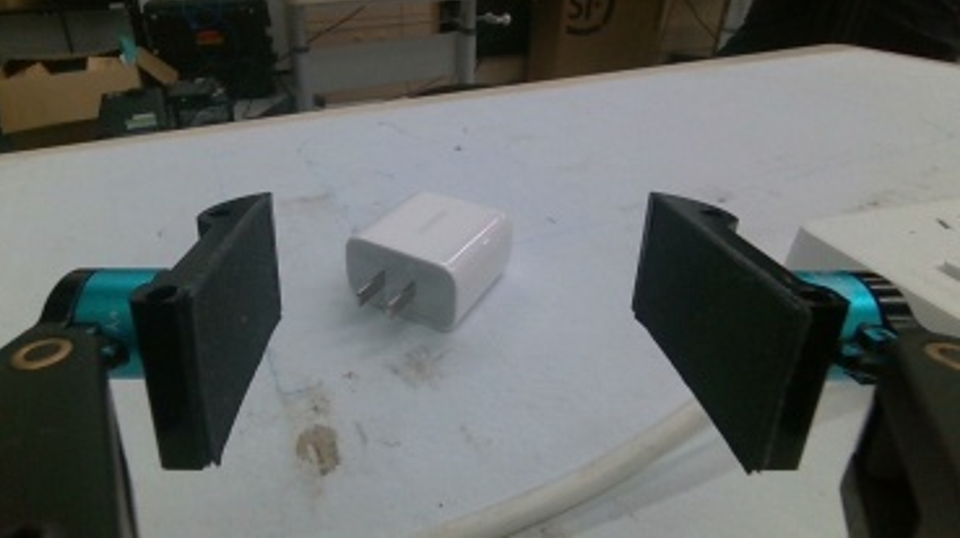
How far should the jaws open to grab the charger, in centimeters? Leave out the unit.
5.3
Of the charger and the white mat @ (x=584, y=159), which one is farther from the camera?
white mat
